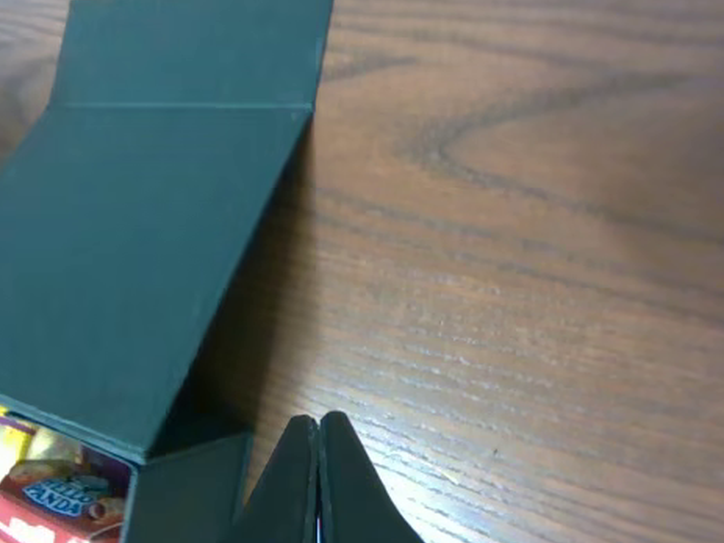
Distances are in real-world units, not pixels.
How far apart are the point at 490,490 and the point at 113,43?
33.4cm

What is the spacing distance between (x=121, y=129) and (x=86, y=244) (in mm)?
86

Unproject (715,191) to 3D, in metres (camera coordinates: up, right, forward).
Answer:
(0.030, 0.132, 0.203)

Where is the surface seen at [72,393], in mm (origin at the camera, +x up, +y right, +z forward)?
(-50, -118, 195)

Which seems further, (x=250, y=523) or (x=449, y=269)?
(x=449, y=269)

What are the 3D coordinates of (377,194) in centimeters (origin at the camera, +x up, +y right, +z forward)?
(3.7, 0.7, 24.5)

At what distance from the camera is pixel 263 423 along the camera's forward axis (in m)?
0.250

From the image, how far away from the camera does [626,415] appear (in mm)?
204

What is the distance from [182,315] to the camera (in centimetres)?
20.6

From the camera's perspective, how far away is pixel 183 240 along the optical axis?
0.229 m

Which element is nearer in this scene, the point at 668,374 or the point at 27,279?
the point at 668,374

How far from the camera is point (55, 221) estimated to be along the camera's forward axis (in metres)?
0.257

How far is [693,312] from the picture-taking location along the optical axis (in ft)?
0.661

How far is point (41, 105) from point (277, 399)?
0.873ft

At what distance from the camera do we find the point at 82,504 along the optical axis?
192 millimetres

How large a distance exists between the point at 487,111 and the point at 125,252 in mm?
180

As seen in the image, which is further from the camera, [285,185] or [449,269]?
[285,185]

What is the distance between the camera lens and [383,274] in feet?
0.787

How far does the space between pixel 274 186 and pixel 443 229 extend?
80 mm

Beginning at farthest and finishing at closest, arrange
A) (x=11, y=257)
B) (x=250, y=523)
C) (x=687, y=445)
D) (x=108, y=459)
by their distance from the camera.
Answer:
(x=11, y=257), (x=108, y=459), (x=687, y=445), (x=250, y=523)

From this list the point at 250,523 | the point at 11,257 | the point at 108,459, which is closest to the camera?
the point at 250,523

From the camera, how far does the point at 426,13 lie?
24.8cm

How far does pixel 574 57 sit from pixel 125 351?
0.227 metres
